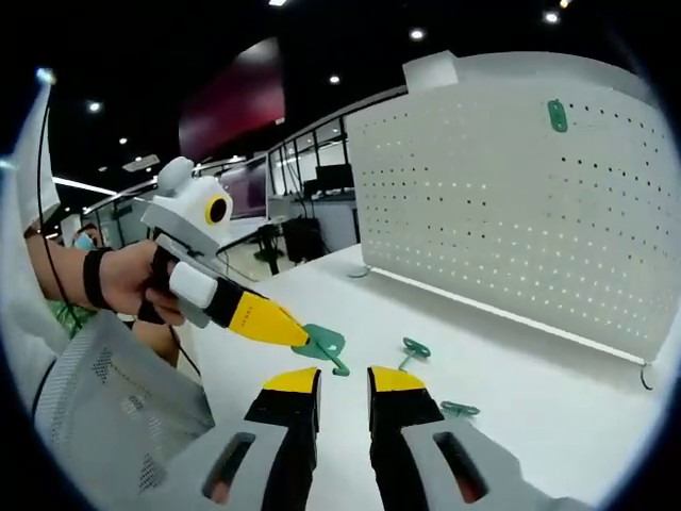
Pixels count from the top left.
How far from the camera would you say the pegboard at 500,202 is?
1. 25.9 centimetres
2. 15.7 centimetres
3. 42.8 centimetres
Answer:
1
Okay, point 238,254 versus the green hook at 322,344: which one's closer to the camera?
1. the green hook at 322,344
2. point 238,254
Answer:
1
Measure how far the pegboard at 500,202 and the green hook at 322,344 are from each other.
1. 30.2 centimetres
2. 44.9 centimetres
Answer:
1
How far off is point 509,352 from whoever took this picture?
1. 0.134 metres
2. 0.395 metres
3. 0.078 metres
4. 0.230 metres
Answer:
4
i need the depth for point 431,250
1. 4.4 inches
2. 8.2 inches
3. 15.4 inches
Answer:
3
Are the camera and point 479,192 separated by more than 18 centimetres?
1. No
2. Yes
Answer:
2
